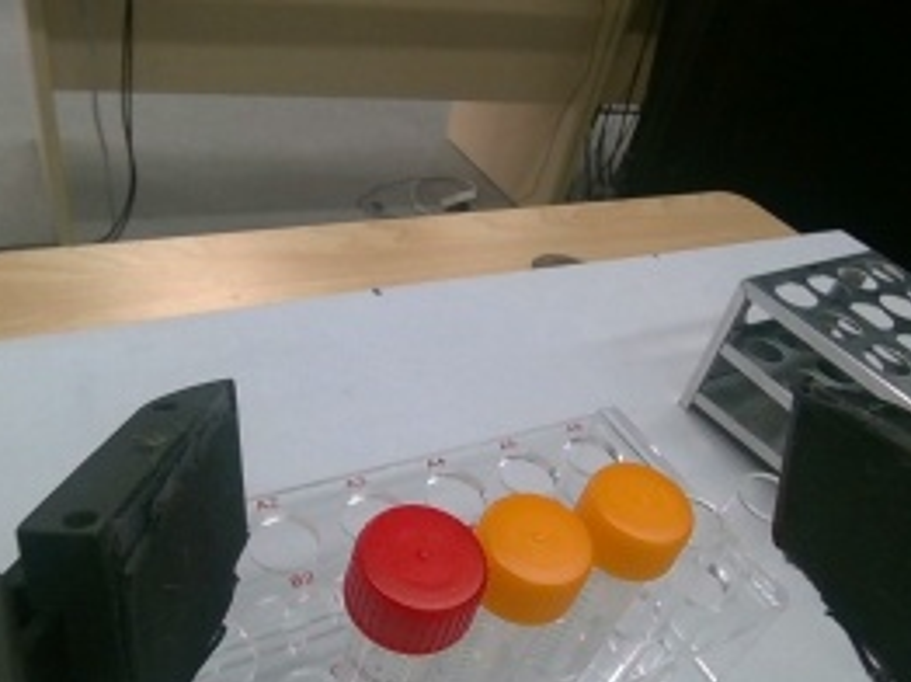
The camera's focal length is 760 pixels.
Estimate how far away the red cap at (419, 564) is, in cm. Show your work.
Actual size: about 2.2 cm
Edges: (395, 647), (436, 511)
Size in pixels = sqrt((436 - 395)^2 + (647 - 511)^2) = 142 px
Depth = focal length * actual size / size in pixels = 760 * 2.2 / 142 = 11.8 cm
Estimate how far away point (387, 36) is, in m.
1.484
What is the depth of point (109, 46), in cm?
127.3
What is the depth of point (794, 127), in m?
1.239
